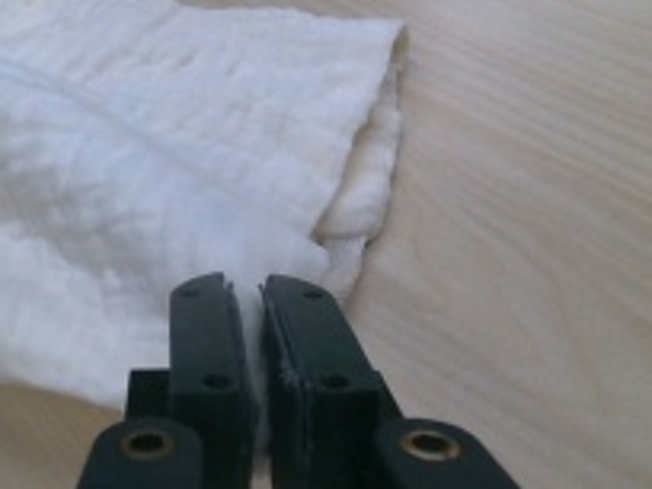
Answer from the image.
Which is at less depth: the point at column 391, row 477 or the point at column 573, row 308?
point at column 391, row 477

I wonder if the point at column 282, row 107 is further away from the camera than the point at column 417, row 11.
No

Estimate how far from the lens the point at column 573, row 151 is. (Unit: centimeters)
20.6

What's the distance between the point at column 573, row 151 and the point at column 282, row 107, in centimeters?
7.9

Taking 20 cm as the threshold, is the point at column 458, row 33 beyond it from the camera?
Yes

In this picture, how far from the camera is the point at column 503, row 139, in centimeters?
21.1

